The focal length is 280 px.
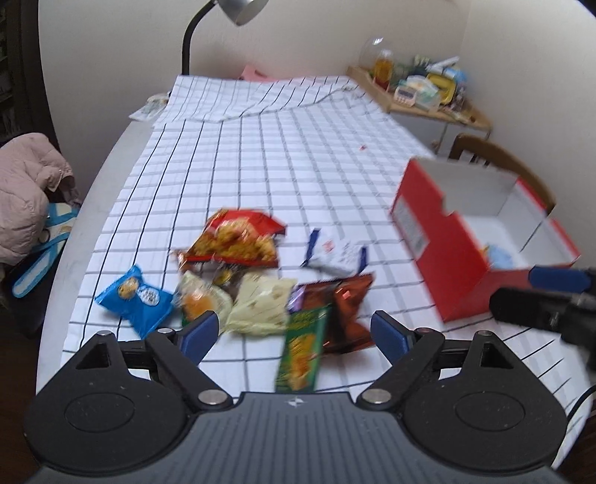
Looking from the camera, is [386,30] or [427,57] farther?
[427,57]

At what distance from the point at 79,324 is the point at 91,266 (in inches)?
3.51

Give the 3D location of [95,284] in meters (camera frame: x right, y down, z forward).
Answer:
(-0.253, 0.045, 0.284)

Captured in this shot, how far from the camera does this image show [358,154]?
22.49 inches

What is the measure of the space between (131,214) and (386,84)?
3.033ft

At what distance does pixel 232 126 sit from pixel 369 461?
2.227 feet

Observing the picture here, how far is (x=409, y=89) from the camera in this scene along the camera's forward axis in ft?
2.722

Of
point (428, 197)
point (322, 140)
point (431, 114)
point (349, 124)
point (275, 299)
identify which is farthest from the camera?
point (431, 114)

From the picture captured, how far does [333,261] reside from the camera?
1.096 feet

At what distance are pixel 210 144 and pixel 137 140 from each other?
19.4 cm

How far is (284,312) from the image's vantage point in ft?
0.882

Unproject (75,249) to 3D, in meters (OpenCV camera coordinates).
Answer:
(-0.323, 0.002, 0.315)

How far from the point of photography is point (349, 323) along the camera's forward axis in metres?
0.235

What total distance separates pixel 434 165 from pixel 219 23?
35.65 inches

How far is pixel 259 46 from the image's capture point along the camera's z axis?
0.833 m

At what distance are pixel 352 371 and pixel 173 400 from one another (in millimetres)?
237

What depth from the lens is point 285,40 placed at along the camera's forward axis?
0.834m

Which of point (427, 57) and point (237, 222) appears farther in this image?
point (427, 57)

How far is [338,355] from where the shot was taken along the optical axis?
269 millimetres

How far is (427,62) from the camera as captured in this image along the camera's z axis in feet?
3.126

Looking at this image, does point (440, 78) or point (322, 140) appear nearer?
point (322, 140)

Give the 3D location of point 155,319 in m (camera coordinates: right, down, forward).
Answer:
(-0.139, 0.071, 0.247)

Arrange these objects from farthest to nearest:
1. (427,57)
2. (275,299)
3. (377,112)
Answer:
(427,57)
(377,112)
(275,299)
